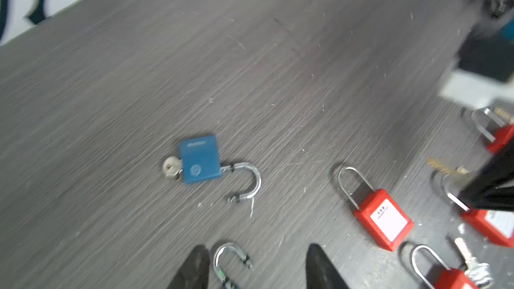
After the wrist spins the camera half a turn around its viewing axis, where would the silver key at pixel 476,271 be relative to the red plastic-bodied padlock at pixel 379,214: right or left?
left

Suppose a fan blew on the red plastic-bodied padlock from the side that faces away from the centre of the picture. Which way would it get pushed, left or right?
left

